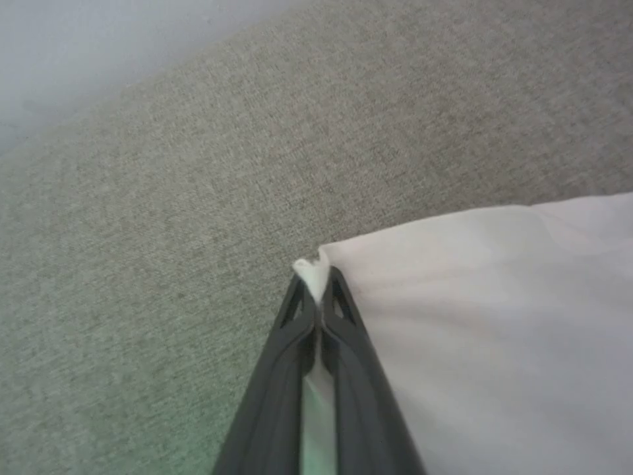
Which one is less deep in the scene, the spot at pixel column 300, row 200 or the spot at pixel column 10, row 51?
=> the spot at pixel column 300, row 200
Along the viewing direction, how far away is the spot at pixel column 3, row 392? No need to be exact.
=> approximately 0.11 m
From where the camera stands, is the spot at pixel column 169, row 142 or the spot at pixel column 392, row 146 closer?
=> the spot at pixel column 392, row 146
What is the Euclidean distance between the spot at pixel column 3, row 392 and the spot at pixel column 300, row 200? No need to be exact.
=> approximately 0.12 m
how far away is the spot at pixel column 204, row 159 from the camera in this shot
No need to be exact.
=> approximately 0.13 m
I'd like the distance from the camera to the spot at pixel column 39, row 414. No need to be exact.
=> approximately 0.11 m
